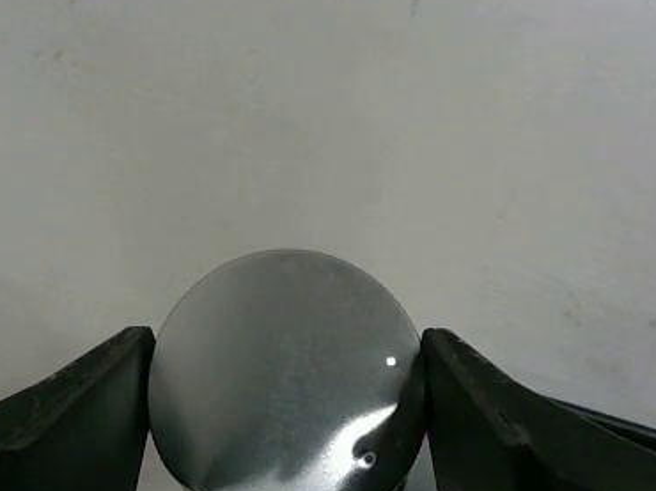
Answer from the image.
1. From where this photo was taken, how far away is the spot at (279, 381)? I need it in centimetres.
13.4
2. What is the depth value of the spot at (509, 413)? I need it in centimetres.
9.6
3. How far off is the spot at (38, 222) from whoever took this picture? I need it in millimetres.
337
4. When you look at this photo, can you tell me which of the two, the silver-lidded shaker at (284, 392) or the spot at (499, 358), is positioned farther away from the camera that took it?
spot at (499, 358)
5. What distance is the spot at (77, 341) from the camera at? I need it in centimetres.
32.0
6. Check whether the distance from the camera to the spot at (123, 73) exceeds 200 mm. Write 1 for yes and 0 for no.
1
